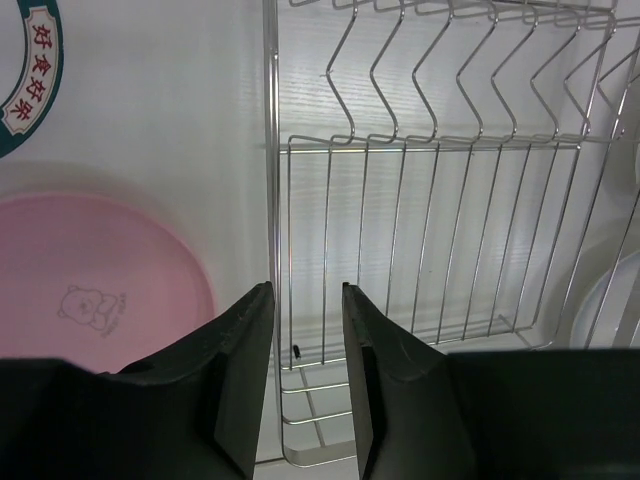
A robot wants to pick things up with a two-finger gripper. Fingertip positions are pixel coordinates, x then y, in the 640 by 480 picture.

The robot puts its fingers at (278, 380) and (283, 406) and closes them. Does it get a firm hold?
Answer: No

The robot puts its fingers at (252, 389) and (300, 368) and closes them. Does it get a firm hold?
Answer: Yes

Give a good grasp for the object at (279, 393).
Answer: [[264, 400], [296, 387]]

